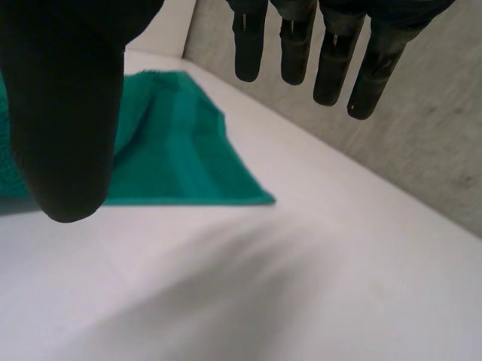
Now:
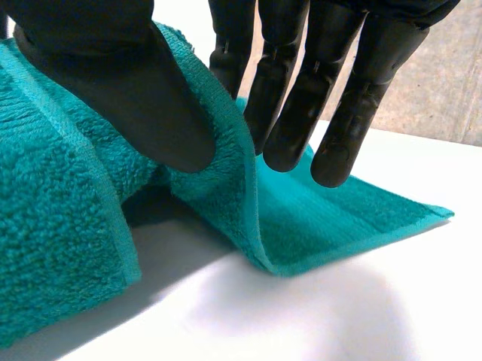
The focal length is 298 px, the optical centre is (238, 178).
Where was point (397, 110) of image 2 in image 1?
[314, 114]
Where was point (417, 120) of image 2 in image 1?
[323, 126]
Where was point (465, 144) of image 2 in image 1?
[346, 156]
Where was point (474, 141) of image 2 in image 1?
[352, 155]
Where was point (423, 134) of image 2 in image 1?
[323, 138]
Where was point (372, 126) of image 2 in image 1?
[291, 120]
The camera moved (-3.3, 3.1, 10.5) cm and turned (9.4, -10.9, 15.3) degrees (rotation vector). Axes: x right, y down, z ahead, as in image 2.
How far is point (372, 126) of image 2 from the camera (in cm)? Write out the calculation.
In image 1: (291, 120)
Lens distortion: small
Corrected for the turn = (291, 120) rotated by (-9.4, 10.9, -15.3) degrees = (338, 148)
Parallax in x = 338 − 372 = -34 px
Pixels from centre = 338 − 238 = 100 px
Depth = (focal length × move right − pixels from centre × move ahead) / parallax = (298 × (-3.3) − 100 × 10.5) / (-34) = (-983.4 − 1050) / (-34) = -2033.4 / (-34) = 59.8 cm
